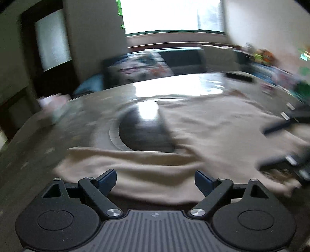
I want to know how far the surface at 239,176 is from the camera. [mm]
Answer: Roughly 171 mm from the viewpoint.
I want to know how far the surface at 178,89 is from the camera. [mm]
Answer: Roughly 473 mm from the viewpoint.
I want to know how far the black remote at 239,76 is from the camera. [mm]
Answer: Roughly 558 mm from the viewpoint.
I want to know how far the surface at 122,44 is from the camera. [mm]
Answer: Roughly 1625 mm from the viewpoint.
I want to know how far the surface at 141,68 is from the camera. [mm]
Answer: Roughly 1470 mm from the viewpoint.
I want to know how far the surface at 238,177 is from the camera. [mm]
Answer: Roughly 169 mm from the viewpoint.
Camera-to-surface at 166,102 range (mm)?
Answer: Maybe 384 mm.
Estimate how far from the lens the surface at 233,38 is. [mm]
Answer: The camera is 2095 mm from the surface at 233,38.
